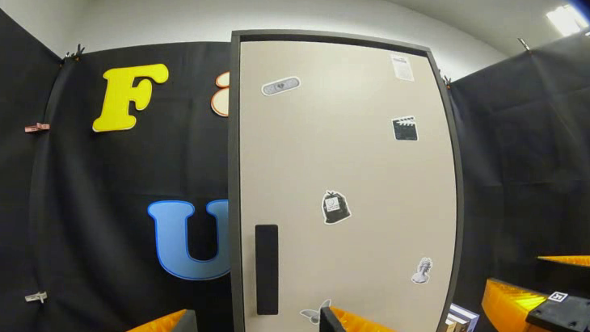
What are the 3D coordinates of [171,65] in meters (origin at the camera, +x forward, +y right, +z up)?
(0.833, -0.444, 0.445)

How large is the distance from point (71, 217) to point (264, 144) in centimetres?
76.1

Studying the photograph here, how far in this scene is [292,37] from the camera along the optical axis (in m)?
0.400

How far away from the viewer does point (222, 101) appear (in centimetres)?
84.9

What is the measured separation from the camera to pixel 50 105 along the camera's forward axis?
2.093 ft

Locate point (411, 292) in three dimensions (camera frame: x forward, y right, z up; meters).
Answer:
(0.332, 0.193, -0.214)

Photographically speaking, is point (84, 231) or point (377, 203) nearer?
point (377, 203)

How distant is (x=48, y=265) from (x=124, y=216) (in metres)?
0.386

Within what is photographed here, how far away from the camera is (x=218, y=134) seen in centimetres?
81.1

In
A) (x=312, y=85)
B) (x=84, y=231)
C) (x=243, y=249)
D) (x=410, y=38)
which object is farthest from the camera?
(x=410, y=38)

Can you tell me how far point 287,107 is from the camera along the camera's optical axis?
367 millimetres

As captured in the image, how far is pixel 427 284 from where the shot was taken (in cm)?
33.5

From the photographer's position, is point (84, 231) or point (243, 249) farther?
point (84, 231)

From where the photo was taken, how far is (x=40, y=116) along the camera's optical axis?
59.8cm

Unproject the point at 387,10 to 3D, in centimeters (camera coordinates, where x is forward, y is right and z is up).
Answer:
(109.0, 53.2, 94.9)

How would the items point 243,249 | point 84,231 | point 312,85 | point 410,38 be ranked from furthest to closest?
1. point 410,38
2. point 84,231
3. point 312,85
4. point 243,249

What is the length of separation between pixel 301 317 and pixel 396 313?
0.156 m

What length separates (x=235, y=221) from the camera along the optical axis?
1.094 ft

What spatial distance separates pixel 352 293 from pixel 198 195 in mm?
573

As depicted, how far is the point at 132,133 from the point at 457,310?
1211 mm

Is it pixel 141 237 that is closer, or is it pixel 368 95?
pixel 368 95

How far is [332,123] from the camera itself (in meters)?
0.365

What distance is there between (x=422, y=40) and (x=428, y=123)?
108.8 centimetres
